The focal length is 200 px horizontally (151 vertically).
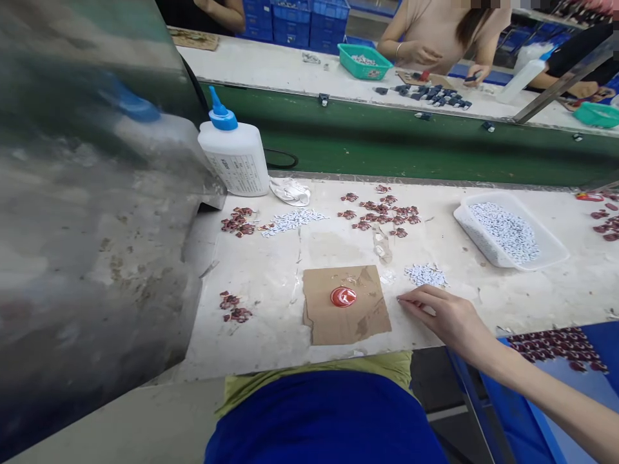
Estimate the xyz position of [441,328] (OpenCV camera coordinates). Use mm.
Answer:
(173, 166, 239)

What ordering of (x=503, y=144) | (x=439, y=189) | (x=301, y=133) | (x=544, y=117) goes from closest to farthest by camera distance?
(x=439, y=189) → (x=301, y=133) → (x=503, y=144) → (x=544, y=117)

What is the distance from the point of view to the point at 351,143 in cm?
51.6

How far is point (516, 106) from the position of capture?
2.377 feet

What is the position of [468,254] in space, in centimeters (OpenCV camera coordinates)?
(32.7, 6.1, 37.0)

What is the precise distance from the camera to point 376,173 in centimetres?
45.9

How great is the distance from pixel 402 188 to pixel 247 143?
1.100ft

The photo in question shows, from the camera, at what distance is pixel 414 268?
0.343 metres

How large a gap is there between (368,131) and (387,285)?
545 millimetres

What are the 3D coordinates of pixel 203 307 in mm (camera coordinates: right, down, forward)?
(-146, 140, 301)

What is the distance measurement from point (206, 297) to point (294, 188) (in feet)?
0.868

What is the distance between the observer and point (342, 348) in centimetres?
27.8

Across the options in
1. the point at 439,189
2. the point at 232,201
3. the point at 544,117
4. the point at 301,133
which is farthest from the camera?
the point at 544,117

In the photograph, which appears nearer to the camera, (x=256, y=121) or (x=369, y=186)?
(x=369, y=186)

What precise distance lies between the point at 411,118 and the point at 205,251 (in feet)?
2.501

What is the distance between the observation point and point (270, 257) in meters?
0.340

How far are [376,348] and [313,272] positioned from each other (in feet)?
0.558

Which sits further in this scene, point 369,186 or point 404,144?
point 404,144

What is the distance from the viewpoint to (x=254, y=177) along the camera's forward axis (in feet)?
1.082

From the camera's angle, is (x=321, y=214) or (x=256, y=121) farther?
(x=256, y=121)

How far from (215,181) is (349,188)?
24.6 cm

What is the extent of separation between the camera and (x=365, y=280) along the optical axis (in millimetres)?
326

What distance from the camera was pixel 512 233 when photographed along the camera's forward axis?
36.5cm
